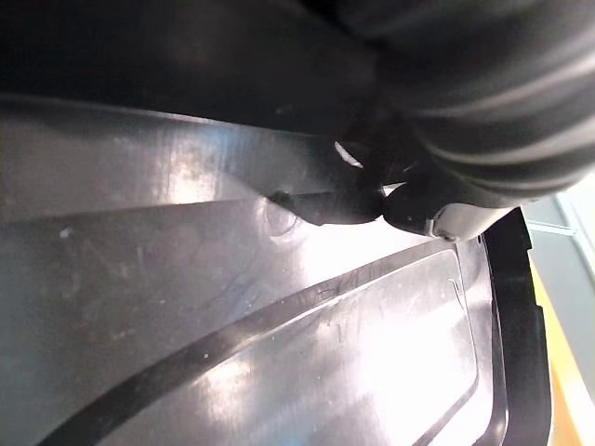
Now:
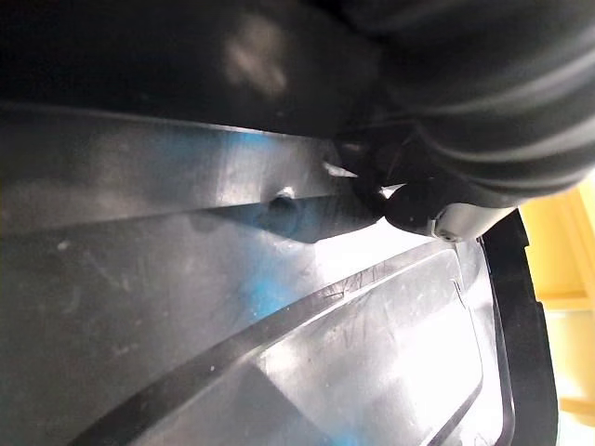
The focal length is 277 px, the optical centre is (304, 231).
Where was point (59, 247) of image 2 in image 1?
moved
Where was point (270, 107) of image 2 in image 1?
on the gripper
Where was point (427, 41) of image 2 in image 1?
on the gripper
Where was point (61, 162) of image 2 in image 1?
moved
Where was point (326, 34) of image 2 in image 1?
on the gripper
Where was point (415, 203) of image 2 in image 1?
on the gripper
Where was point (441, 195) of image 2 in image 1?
on the gripper
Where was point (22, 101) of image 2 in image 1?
on the gripper
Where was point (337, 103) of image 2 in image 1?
on the gripper
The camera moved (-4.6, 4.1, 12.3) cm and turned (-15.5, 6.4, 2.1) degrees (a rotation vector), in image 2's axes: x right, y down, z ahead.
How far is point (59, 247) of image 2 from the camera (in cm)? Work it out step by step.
In image 1: it moved, so can't triangulate
Depth ~ 4.8 cm
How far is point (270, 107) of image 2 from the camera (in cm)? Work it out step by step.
In image 1: it moves with the camera, so can't triangulate
Depth ~ 6.6 cm
